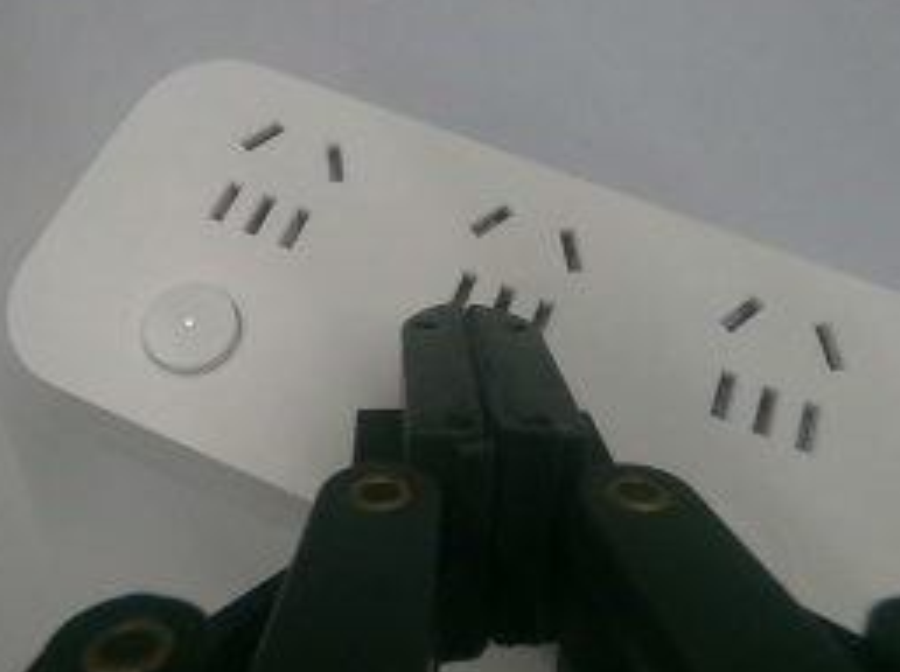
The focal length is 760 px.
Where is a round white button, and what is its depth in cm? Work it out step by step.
Location: (194, 320)
Edge pixels: (159, 362), (226, 295)
Size in the image = √((226 - 159)² + (362 - 295)²) = 95 px
Actual size ≈ 1.4 cm
Depth = focal length × actual size / size in the image = 760 × 1.4 / 95 = 11.2 cm
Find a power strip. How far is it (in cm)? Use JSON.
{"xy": [894, 439], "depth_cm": 11.2}
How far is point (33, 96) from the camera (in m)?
0.18
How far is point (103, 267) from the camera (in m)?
0.12
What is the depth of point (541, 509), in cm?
7.5
